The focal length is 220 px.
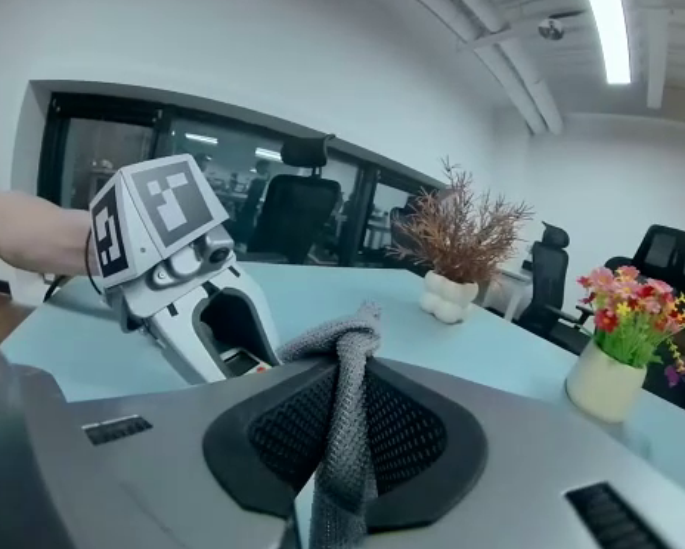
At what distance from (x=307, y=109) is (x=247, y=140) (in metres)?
0.541

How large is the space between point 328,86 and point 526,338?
199.1 centimetres

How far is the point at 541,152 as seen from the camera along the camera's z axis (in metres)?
2.069

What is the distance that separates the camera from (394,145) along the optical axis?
187.5 cm

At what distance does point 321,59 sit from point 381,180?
134.6 centimetres

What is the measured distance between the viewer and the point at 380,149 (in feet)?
6.009

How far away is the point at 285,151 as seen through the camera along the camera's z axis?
1.185 meters

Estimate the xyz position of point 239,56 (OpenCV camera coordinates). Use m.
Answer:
(-0.752, -1.494, 1.062)

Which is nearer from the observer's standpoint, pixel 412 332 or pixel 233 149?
pixel 412 332

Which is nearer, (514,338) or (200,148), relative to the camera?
(514,338)

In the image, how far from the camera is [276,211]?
121.2 cm

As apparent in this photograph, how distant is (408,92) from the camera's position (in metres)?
1.689

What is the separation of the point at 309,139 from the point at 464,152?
88.13 inches

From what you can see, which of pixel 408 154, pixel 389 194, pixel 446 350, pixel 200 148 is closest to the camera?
pixel 446 350

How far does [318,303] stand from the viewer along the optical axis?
43.2 centimetres

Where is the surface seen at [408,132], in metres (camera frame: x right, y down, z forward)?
(0.647, -1.397, 1.877)

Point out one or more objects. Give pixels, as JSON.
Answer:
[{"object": "grey knitted cloth", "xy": [343, 434]}]

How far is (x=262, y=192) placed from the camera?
1742 millimetres
